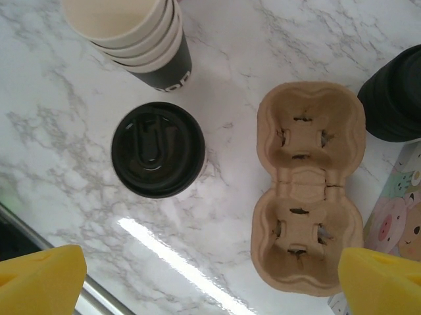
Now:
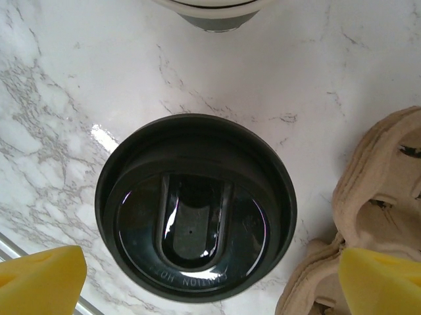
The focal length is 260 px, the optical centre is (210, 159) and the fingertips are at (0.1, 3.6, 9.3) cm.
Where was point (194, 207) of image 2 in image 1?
[147, 132]
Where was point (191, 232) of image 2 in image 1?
[149, 144]
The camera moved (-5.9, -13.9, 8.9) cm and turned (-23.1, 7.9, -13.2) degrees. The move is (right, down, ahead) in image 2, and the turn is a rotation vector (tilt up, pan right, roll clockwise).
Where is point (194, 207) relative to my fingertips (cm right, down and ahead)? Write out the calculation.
Same point in image 1: (147, 132)
Lens distortion: small
Without the rotation = (147, 132) rotated by (23.1, -7.9, 13.2) degrees = (118, -11)
Disparity in y = -11 − 207 = -218 px
Pixels from centre = -11 − 159 = -170 px
Depth = (focal length × move down − pixels from centre × move ahead) / disparity = (260 × (-13.9) − (-170) × 8.9) / (-218) = (-3614 − (-1513)) / (-218) = -2101 / (-218) = 9.6 cm
Right of the camera = (x − centre x) × depth / focal length = (194 − 210) × 9.6 / 260 = -0.6 cm
Down from the camera = (y − centre y) × depth / focal length = (207 − 159) × 9.6 / 260 = 1.8 cm
From the fingertips = (right, down, depth) − fingertips = (-0.6, 1.8, 9.6) − (0.1, 3.6, 9.3) = (-0.7, -1.8, 0.3) cm
If I closed now, would that point be between the fingertips? maybe
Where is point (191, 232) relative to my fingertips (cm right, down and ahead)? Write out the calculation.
Same point in image 1: (149, 144)
Lens distortion: small
Without the rotation = (149, 144) rotated by (23.1, -7.9, 13.2) degrees = (118, 6)
Disparity in y = 6 − 232 = -226 px
Pixels from centre = 6 − 159 = -153 px
Depth = (focal length × move down − pixels from centre × move ahead) / disparity = (260 × (-13.9) − (-153) × 8.9) / (-226) = (-3614 − (-1361.7)) / (-226) = -2252.3 / (-226) = 10.0 cm
Right of the camera = (x − centre x) × depth / focal length = (191 − 210) × 10.0 / 260 = -0.7 cm
Down from the camera = (y − centre y) × depth / focal length = (232 − 159) × 10.0 / 260 = 2.8 cm
From the fingertips = (right, down, depth) − fingertips = (-0.7, 2.8, 10.0) − (0.1, 3.6, 9.3) = (-0.8, -0.8, 0.7) cm
If I closed now, would that point be between the fingertips? maybe
